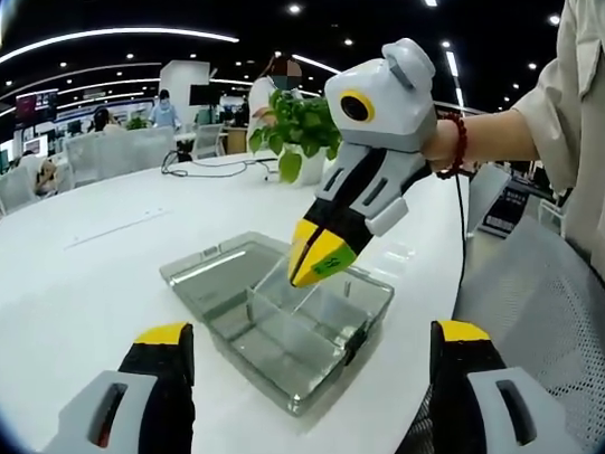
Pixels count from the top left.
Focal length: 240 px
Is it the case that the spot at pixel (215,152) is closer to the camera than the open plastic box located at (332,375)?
no
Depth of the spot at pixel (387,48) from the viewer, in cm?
approx. 13.6 cm
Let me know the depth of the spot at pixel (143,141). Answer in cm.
approx. 88.0 cm
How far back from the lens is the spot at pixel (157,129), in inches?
approx. 36.4 in
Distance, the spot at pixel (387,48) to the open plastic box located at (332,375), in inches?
approx. 10.1 in
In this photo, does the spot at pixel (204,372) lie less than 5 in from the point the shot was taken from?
no
